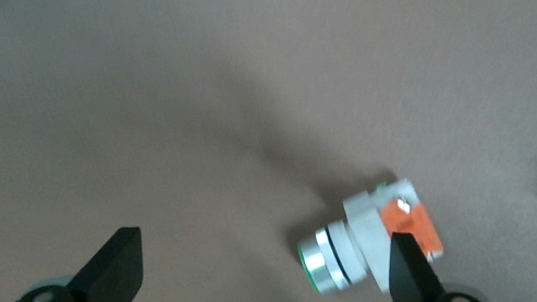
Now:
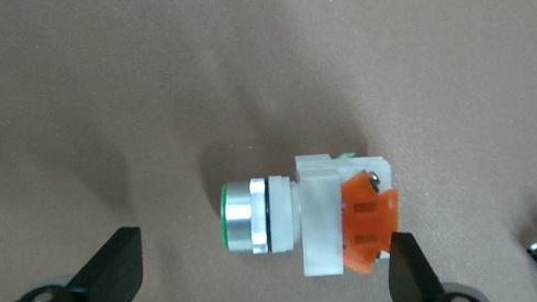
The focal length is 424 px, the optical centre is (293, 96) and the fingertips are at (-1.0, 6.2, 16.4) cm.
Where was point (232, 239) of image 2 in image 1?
[318, 283]
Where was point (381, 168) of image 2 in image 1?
[407, 188]
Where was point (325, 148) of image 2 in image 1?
[362, 187]
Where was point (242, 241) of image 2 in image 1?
[326, 282]
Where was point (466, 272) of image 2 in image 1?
[516, 241]
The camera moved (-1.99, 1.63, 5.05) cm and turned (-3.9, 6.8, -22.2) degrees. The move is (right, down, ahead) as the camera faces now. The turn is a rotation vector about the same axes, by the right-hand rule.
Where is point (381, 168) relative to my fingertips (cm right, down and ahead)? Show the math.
In image 1: (407, 188)
Lens distortion: small
Without the rotation = (407, 188) rotated by (3.9, -6.8, 22.2) degrees = (318, 183)
Parallax in x = 318 - 381 = -63 px
Pixels from centre = 318 - 293 = 25 px
Depth = (focal length * move right - pixels from centre * move ahead) / parallax = (424 * (-1.99) - 25 * 5.05) / (-63) = (-843.76 - 126.25) / (-63) = -970.01 / (-63) = 15.4 cm
Right of the camera = (x - centre x) * depth / focal length = (381 - 293) * 15.4 / 424 = 3.2 cm
Down from the camera = (y - centre y) * depth / focal length = (168 - 96) * 15.4 / 424 = 2.6 cm
From the fingertips = (right, down, depth) - fingertips = (3.2, 2.6, 15.4) - (-1.0, 6.2, 16.4) = (4.2, -3.6, -1.0) cm
Would closing now pinch that exact spot? no
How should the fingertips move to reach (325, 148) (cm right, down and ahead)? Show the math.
In image 1: (362, 187)
Lens distortion: small
Without the rotation = (362, 187) rotated by (3.9, -6.8, 22.2) degrees = (279, 167)
Parallax in x = 279 - 325 = -46 px
Pixels from centre = 279 - 293 = -14 px
Depth = (focal length * move right - pixels from centre * move ahead) / parallax = (424 * (-1.99) - (-14) * 5.05) / (-46) = (-843.76 - (-70.7)) / (-46) = -773.06 / (-46) = 16.8 cm
Right of the camera = (x - centre x) * depth / focal length = (325 - 293) * 16.8 / 424 = 1.3 cm
Down from the camera = (y - centre y) * depth / focal length = (148 - 96) * 16.8 / 424 = 2.1 cm
From the fingertips = (right, down, depth) - fingertips = (1.3, 2.1, 16.8) - (-1.0, 6.2, 16.4) = (2.3, -4.1, 0.4) cm
Would closing now pinch that exact spot? no
